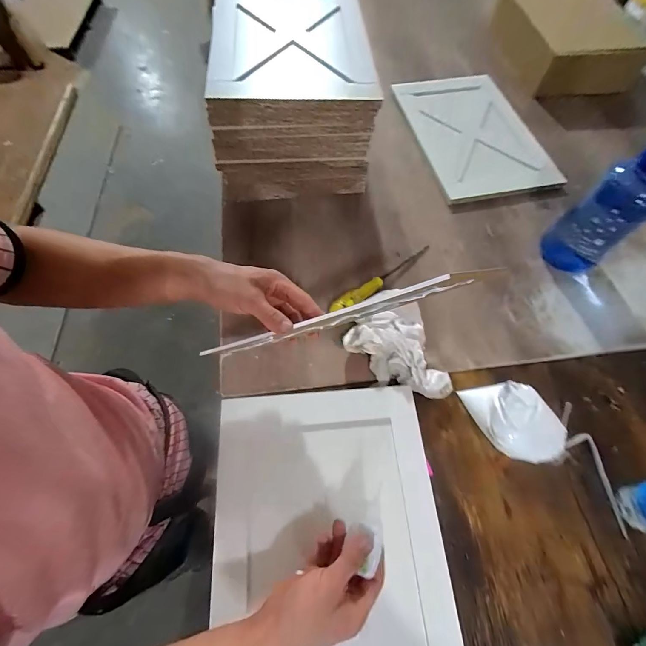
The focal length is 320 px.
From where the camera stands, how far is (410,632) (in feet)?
1.26

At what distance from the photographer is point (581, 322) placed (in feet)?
1.97

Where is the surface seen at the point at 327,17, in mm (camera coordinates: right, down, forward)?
(11, -681, 710)

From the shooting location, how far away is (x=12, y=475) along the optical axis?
22.4 cm

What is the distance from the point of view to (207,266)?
1.215 feet

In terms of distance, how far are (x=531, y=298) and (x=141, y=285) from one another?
0.67m

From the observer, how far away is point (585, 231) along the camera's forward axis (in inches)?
22.86

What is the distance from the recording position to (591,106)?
1072mm

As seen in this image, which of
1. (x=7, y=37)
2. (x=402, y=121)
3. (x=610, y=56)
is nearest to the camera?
(x=402, y=121)

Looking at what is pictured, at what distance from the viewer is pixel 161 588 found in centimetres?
58.0

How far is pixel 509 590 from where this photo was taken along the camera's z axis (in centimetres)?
41.4

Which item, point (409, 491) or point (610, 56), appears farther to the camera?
point (610, 56)

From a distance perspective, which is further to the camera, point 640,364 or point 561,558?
point 640,364

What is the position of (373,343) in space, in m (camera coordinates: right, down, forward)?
(0.077, 0.032, 0.493)

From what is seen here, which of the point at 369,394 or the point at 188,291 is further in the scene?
the point at 369,394

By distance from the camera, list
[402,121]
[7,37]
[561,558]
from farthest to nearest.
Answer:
[7,37] → [402,121] → [561,558]

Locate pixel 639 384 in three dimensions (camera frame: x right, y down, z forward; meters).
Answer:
(0.551, 0.108, 0.550)

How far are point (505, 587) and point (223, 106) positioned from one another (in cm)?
79.2

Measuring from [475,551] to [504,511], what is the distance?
0.07m

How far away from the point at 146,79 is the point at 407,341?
2626 millimetres

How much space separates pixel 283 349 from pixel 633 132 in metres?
1.27

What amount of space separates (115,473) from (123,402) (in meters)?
0.11

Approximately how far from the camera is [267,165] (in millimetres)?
610
